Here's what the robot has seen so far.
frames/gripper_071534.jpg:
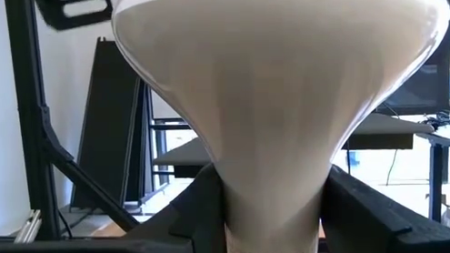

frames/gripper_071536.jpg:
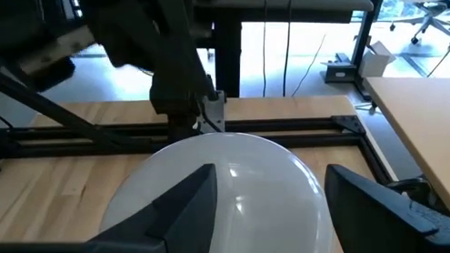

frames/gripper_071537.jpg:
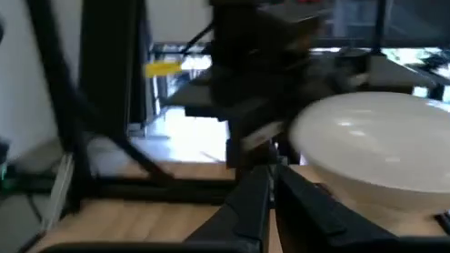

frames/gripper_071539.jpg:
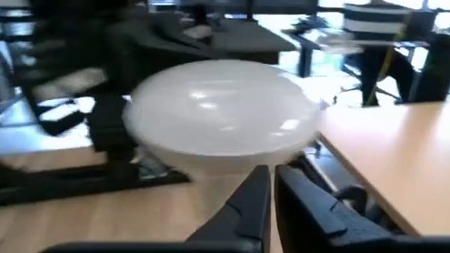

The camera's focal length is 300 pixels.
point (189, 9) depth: 27.3 cm
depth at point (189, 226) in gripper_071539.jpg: 49.2 cm
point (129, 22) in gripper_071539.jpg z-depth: 21.6 cm
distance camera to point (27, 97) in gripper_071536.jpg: 49.9 cm
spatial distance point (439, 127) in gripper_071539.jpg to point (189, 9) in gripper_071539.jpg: 90.3 cm
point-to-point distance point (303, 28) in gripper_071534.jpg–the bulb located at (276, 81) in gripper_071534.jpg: 1.3 cm
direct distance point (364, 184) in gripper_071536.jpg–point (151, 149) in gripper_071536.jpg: 51.5 cm
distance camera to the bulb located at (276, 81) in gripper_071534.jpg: 6.8 cm
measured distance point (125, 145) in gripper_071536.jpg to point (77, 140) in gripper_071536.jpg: 10.6 cm
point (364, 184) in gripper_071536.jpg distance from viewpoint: 8.3 cm
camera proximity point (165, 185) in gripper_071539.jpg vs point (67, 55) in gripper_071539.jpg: point (67, 55) in gripper_071539.jpg
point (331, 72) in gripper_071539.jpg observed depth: 317.2 cm
